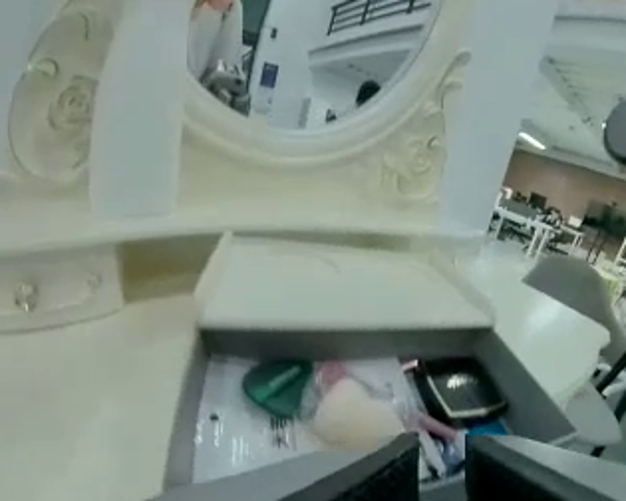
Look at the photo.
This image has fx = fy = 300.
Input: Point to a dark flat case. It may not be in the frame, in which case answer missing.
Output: column 460, row 390
